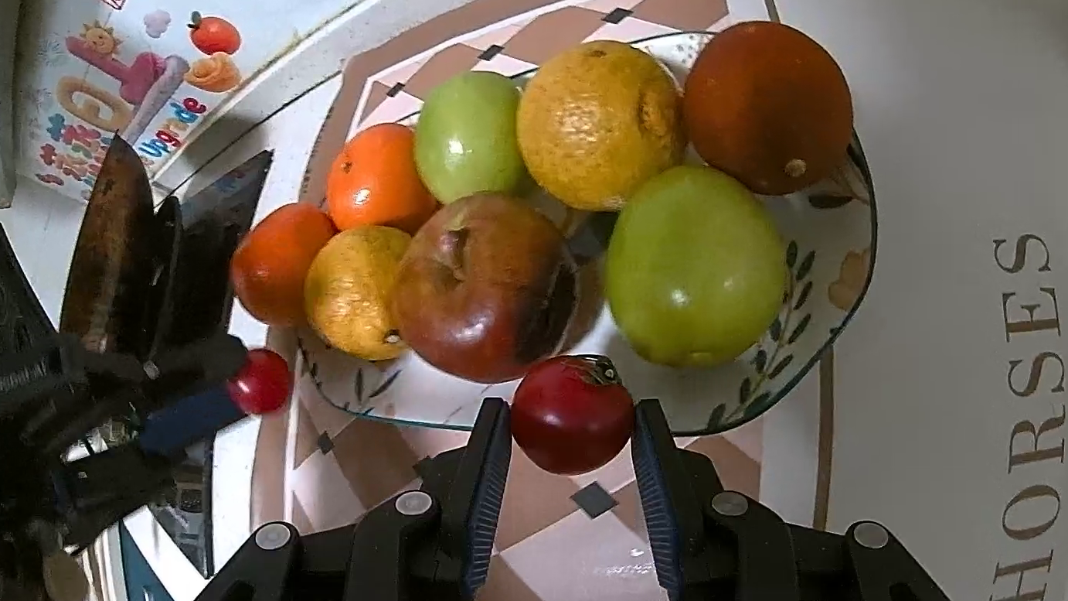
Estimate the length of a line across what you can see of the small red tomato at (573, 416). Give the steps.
Actual size ≈ 3.0 cm
Opposite edges: (573, 355), (573, 475)
Size in the image = 475 − 355 = 120 px
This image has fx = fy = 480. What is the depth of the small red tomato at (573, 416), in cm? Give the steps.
Distance from the camera = focal length × actual size / size in the image = 480 × 3.0 / 120 = 12.0 cm
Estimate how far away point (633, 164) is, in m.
0.143
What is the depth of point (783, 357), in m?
0.132
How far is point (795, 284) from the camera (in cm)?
14.5
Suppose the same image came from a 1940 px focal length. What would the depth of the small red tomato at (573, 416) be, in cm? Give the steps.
Distance from the camera = focal length × actual size / size in the image = 1940 × 3.0 / 120 = 48.5 cm
